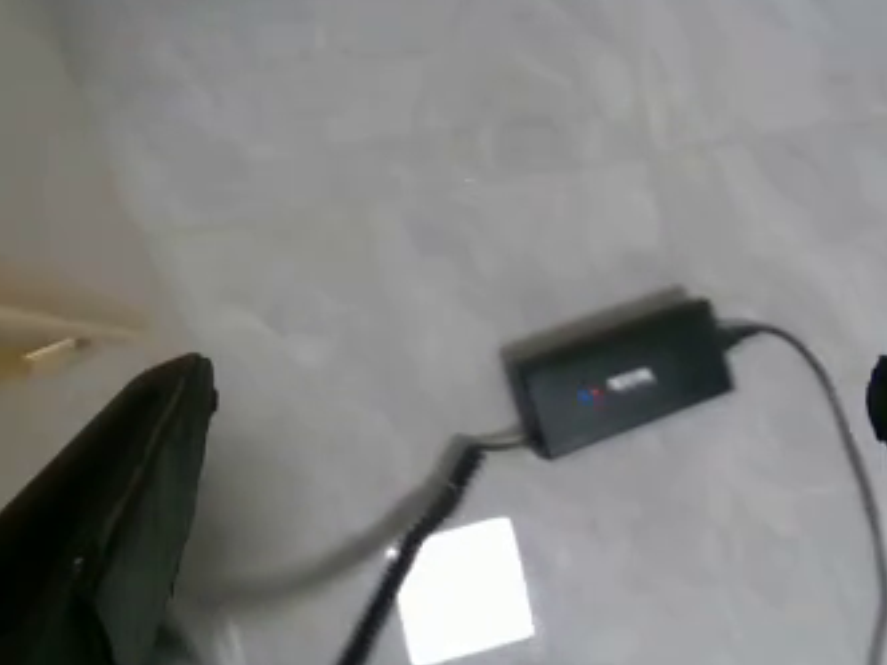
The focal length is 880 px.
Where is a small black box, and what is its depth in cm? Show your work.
Location: (607, 375)
Edge pixels: (519, 406), (719, 340)
Size in the image = √((719 - 519)² + (406 - 340)²) = 211 px
Real size ≈ 20.4 cm
Depth = focal length × real size / size in the image = 880 × 20.4 / 211 = 85.1 cm
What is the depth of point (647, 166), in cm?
87.4
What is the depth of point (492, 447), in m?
0.842
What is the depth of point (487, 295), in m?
0.844
